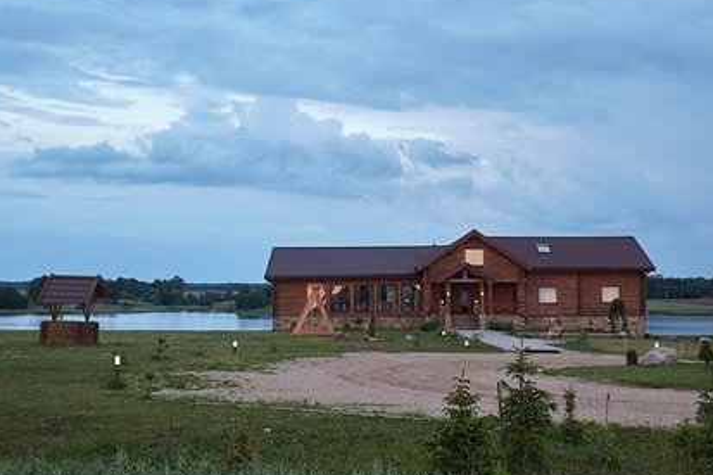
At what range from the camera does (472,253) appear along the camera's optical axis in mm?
60101

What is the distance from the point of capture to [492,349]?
41.4 meters

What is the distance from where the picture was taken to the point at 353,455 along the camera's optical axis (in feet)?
48.5

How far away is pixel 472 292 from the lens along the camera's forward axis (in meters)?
61.3

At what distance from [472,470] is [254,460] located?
8.10 ft

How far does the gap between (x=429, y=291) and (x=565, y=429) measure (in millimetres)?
44313

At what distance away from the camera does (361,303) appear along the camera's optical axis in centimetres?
6093

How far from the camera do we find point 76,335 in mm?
40282

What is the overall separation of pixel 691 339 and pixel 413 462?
38.3 meters

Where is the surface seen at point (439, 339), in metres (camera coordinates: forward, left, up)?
(48.23, -3.83, -4.70)

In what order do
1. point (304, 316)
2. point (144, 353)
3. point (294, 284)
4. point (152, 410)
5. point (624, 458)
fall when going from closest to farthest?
point (624, 458) → point (152, 410) → point (144, 353) → point (304, 316) → point (294, 284)

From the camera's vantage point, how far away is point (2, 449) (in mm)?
15275

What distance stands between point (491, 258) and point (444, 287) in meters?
3.23

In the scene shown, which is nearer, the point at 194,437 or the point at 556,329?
the point at 194,437

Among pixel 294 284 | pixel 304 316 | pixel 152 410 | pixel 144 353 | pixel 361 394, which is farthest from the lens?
pixel 294 284

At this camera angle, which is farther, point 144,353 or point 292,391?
point 144,353

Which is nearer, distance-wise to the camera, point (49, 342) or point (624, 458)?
point (624, 458)

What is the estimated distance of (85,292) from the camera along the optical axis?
4382 cm

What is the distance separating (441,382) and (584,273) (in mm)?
36184

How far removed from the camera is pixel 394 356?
1417 inches

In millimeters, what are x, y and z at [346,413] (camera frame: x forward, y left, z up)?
(19026, 176, -3172)

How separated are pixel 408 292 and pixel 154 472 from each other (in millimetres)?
51111

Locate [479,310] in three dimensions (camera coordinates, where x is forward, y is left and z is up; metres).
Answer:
(60.04, -7.07, -4.19)
